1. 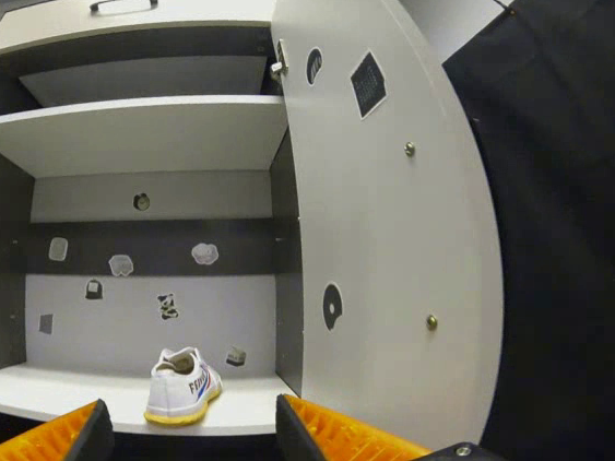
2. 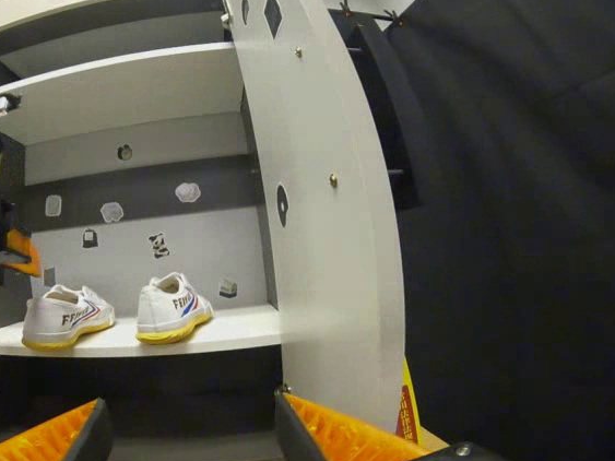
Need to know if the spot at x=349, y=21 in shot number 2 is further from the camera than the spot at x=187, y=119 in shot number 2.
Yes
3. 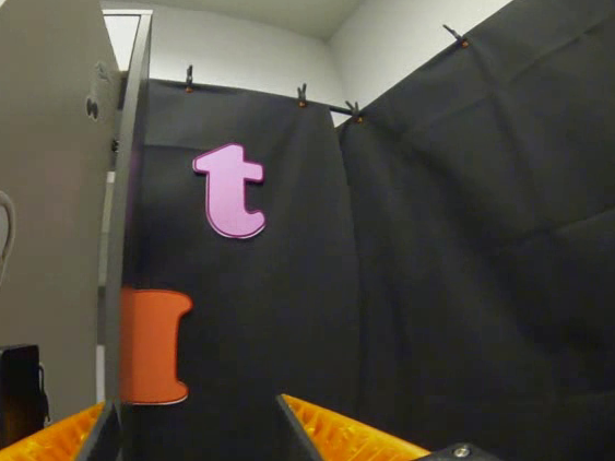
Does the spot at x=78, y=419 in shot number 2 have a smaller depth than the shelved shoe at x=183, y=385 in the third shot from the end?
Yes
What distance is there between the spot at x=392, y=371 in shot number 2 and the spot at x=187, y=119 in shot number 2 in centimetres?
68.8
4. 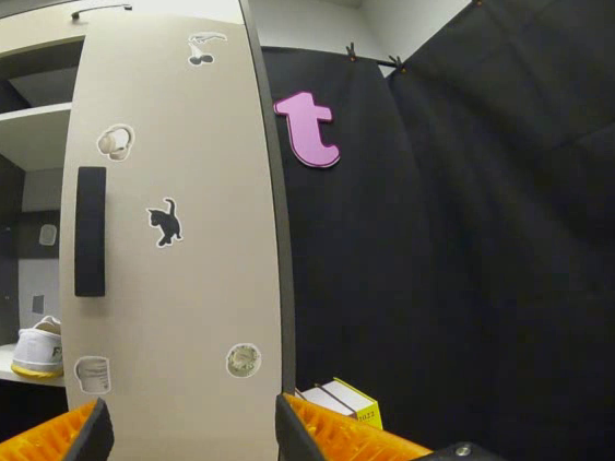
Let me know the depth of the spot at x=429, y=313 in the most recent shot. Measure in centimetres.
97.7
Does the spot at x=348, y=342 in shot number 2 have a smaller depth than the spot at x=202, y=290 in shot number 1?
Yes
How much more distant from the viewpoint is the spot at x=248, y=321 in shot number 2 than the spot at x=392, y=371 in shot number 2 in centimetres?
32.5
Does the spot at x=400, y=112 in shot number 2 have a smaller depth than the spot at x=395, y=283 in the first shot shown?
No
